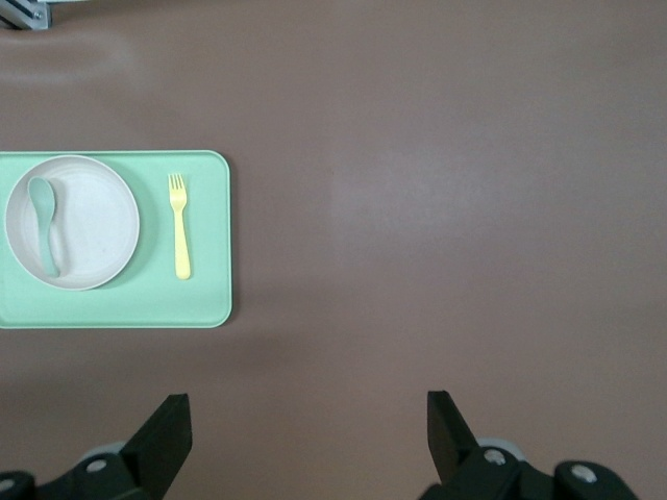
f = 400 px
I want to know how far the point at (x=23, y=110) is from the point at (x=142, y=483). (in millimetres) Leave out the unit.
702
the depth at the tray at (x=203, y=302) (millimetres)? Leave out the unit.
608
Estimate the distance from the camera to the point at (x=224, y=38). (in millimetres) Leave out the unit.
595
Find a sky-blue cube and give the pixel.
can't see any sky-blue cube
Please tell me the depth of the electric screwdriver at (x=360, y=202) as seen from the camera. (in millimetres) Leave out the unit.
not visible
